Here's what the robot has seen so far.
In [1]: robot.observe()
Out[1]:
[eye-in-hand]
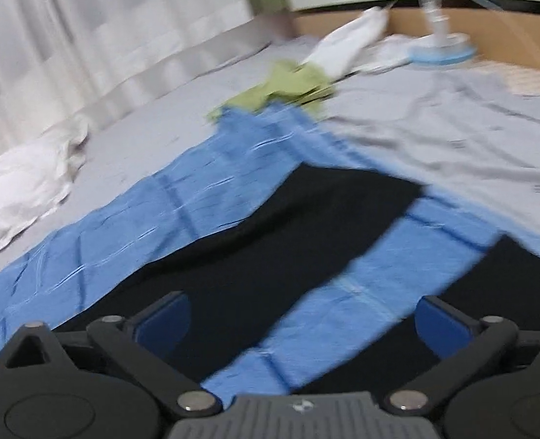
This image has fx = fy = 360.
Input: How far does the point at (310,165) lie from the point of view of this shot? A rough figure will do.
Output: 0.50 metres, roughly.
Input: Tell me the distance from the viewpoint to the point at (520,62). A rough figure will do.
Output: It's about 0.51 metres away.
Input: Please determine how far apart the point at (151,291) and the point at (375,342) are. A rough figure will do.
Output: Just about 0.28 metres.
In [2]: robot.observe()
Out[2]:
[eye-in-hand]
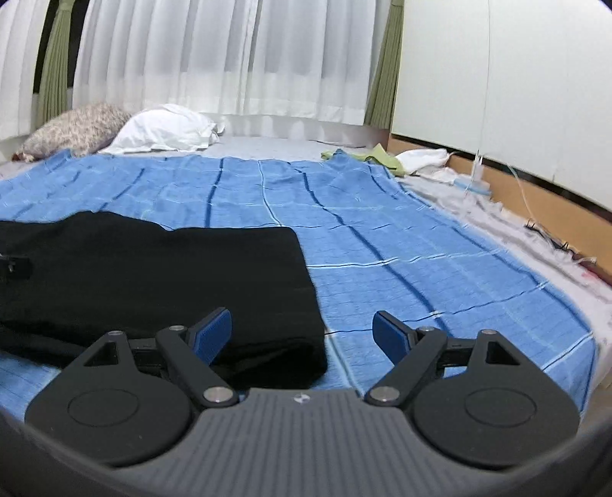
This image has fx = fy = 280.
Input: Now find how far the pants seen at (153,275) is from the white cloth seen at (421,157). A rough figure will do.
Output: Just about 1.04 metres.
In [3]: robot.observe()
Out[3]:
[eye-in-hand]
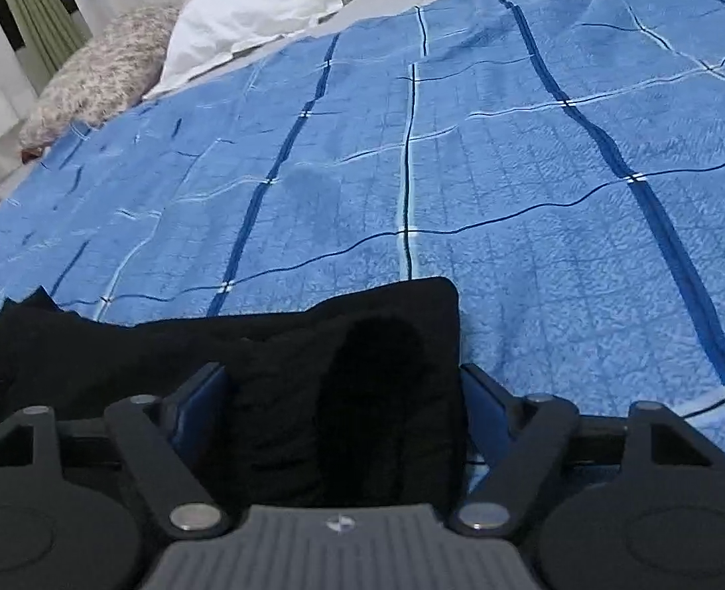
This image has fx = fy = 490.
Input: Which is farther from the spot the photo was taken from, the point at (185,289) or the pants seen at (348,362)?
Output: I'd go with the point at (185,289).
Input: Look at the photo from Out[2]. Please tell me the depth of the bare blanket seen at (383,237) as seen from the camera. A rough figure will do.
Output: About 0.40 metres from the camera.
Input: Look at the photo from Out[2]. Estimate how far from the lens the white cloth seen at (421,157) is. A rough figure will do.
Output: Close to 1.01 metres.
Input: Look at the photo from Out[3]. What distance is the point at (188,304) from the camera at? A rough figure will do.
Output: About 0.26 metres from the camera.
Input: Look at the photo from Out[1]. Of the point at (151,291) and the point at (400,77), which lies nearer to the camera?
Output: That would be the point at (151,291).
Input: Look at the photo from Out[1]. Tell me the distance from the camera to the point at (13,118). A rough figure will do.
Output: About 1.26 metres.
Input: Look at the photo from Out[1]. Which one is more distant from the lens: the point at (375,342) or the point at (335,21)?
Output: That would be the point at (335,21).
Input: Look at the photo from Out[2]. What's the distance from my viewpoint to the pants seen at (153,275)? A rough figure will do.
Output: Somewhere near 0.24 metres.
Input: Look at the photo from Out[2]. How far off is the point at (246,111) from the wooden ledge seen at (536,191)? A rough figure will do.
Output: That's roughly 1.53 metres.
